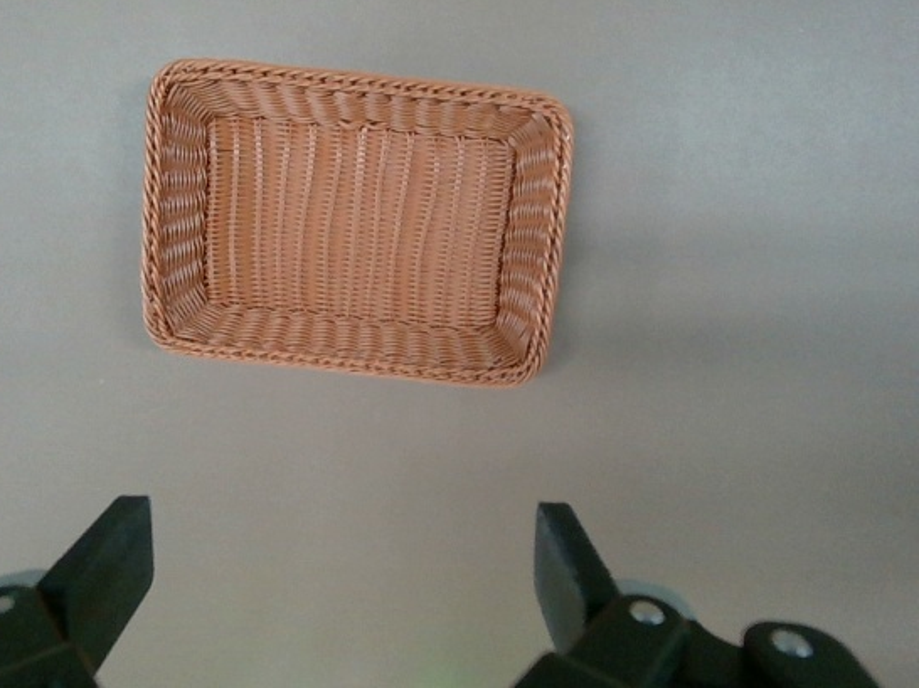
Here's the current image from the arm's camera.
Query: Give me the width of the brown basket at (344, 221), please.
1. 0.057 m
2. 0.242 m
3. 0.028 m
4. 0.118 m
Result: 2. 0.242 m
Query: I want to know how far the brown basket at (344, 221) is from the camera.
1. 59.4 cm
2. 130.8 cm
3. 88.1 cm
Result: 1. 59.4 cm
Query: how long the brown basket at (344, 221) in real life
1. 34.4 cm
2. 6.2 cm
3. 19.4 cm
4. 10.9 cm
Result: 1. 34.4 cm
